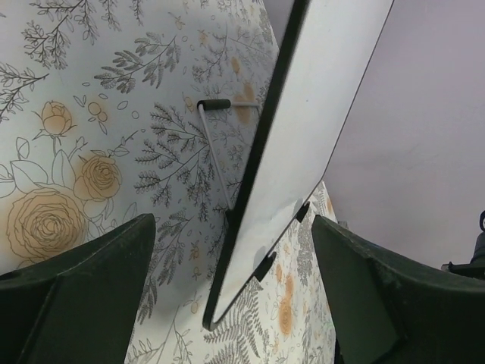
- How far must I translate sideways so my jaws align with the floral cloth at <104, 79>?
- left: 8.4 centimeters
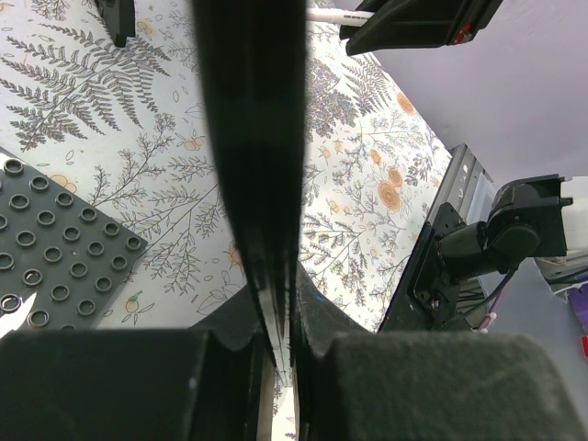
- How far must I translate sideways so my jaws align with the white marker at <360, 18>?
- right: 5.5 centimeters
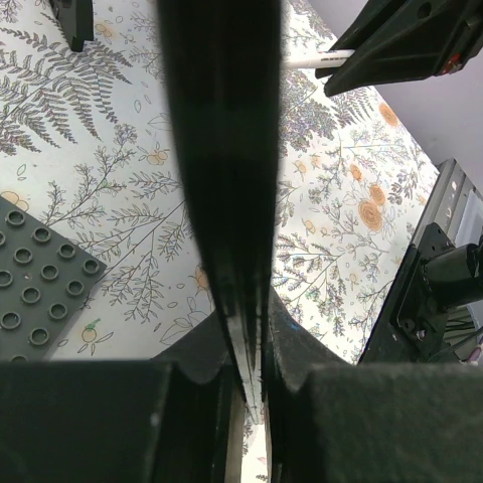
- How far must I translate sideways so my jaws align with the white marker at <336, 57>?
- right: 5.3 centimeters
